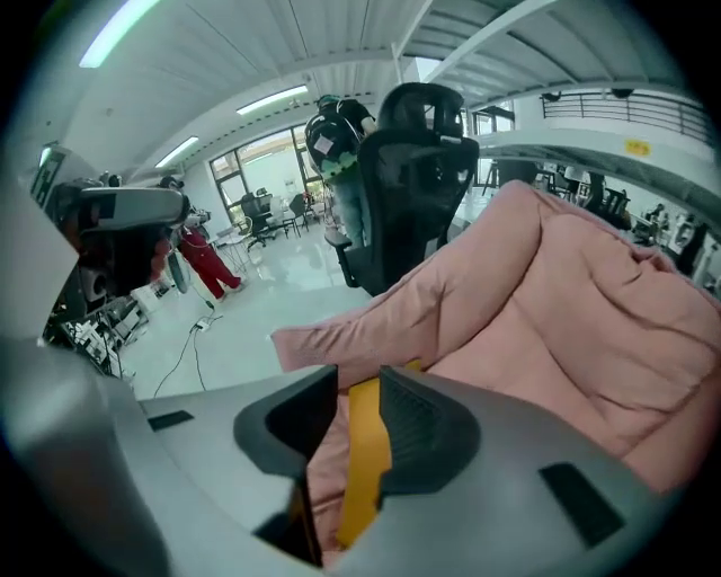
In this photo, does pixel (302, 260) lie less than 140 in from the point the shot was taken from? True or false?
True

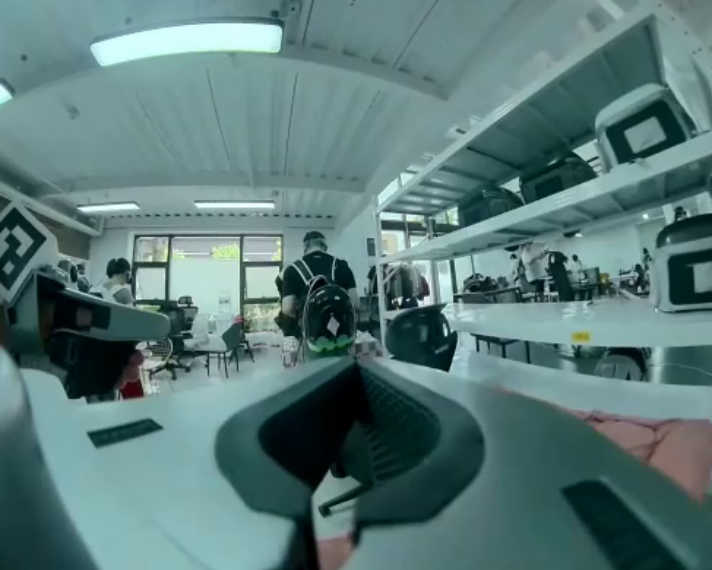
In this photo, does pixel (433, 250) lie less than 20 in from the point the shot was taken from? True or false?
False

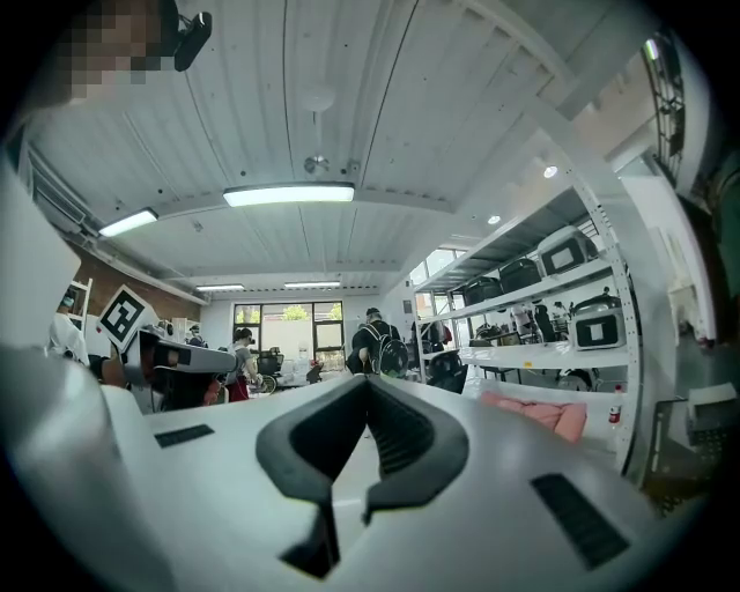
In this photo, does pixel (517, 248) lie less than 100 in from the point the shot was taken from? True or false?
True

